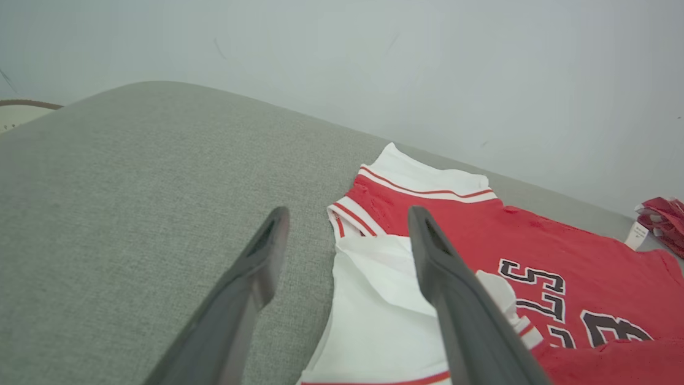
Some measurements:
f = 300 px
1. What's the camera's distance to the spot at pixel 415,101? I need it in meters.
The spot at pixel 415,101 sits about 0.576 m away.
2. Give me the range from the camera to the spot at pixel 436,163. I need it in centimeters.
It's roughly 41.0 cm from the lens.
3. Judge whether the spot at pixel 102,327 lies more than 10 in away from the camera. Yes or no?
No
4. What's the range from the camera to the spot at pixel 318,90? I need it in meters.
That's 0.571 m.
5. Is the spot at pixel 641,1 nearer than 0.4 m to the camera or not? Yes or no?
No
